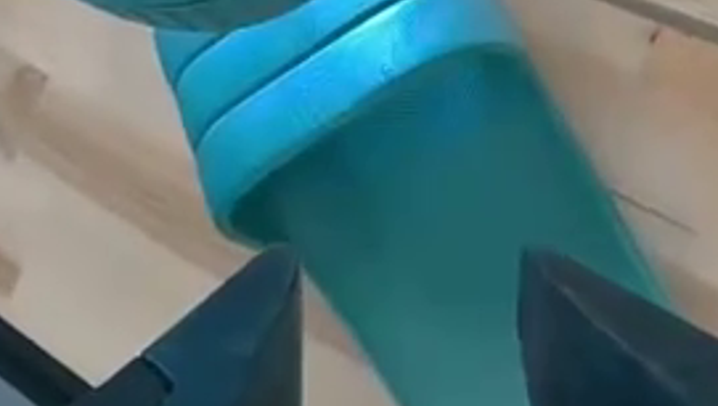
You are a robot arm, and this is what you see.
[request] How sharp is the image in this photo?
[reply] The image is rather soft and blurry, with little fine detail.
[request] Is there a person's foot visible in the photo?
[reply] No, there isn't.
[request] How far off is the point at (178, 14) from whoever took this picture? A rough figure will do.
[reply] 12 centimetres
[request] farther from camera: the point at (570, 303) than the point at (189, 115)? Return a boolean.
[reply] false
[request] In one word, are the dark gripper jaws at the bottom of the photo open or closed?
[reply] Open
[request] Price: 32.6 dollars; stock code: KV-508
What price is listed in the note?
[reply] 32.6 dollars
